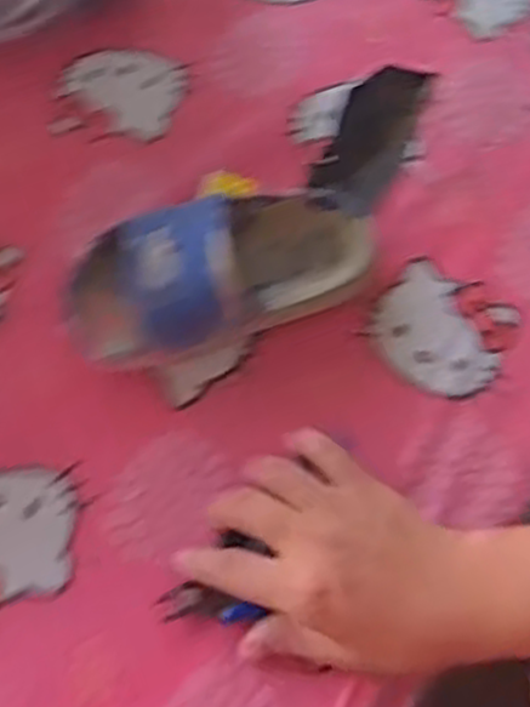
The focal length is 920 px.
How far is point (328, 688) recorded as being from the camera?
0.493m

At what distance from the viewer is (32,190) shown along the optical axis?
57.1 cm

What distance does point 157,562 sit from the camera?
0.511m

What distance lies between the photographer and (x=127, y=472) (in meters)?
0.526

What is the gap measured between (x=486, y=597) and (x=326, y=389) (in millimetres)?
149

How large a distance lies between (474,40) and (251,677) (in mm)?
412

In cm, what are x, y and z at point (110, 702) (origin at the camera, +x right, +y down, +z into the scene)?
(-7.3, 16.2, 49.8)

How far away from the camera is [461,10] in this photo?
0.613 m

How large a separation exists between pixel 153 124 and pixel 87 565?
0.859 feet

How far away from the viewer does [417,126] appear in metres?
0.586

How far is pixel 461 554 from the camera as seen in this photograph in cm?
43.7

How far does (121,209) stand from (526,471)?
0.919ft

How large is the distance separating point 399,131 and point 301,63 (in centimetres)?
8.2

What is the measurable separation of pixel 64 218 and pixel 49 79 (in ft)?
0.342

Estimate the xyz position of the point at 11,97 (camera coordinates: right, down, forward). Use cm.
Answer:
(-16.6, -16.8, 59.1)

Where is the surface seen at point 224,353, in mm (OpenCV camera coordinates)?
(-23, -3, 550)

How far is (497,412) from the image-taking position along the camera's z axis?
53.1cm

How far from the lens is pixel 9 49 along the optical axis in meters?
0.601
